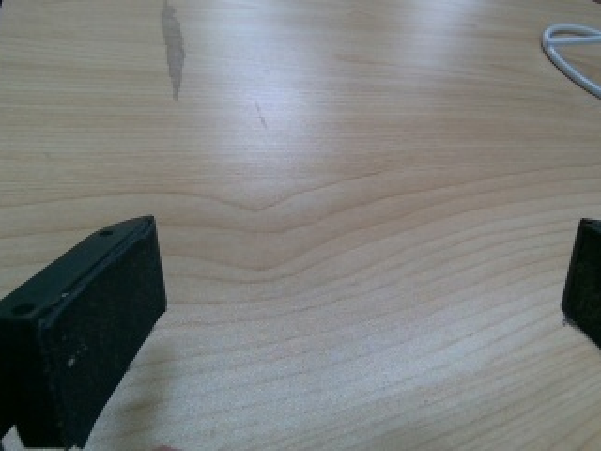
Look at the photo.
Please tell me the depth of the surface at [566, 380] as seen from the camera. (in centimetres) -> 12.6
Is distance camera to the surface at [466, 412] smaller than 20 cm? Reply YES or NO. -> YES.
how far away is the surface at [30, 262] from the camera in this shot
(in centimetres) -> 11.9
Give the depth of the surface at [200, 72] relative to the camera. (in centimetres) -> 19.2
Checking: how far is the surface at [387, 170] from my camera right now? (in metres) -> 0.175
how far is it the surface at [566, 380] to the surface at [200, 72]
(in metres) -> 0.191
